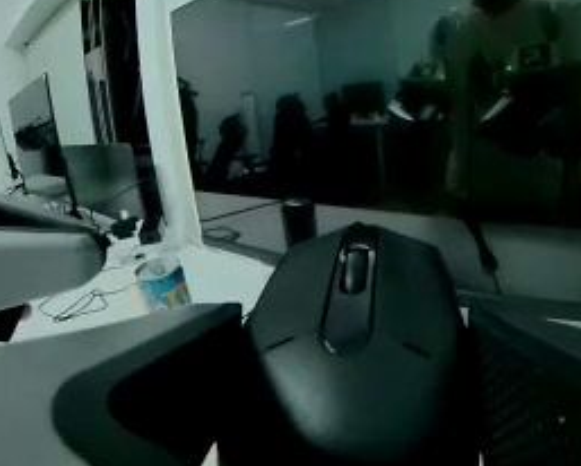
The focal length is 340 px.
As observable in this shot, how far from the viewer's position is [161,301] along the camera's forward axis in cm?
39.2

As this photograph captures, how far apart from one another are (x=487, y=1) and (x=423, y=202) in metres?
0.181

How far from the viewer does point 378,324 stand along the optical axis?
103mm

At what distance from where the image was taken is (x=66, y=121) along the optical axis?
1.821 metres

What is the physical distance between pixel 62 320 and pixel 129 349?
2.136ft

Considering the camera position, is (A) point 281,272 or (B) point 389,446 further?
(A) point 281,272

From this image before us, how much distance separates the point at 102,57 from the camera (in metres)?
1.395

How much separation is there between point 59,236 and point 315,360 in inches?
5.12

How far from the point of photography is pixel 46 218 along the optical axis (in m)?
0.164

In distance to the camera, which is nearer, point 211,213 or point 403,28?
point 403,28

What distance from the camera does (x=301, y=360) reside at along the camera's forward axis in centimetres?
10.0

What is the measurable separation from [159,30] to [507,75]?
86.9cm

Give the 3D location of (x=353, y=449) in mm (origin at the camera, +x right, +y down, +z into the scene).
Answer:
(14, 57, 85)

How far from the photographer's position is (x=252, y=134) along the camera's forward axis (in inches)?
15.96

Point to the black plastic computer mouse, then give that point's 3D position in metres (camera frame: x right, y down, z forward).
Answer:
(349, 406), at (0.014, 0.047, 0.090)

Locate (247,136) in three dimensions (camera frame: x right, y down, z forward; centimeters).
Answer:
(-5.5, -11.6, 41.2)

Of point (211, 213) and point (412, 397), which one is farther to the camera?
point (211, 213)

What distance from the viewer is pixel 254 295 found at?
1.986ft
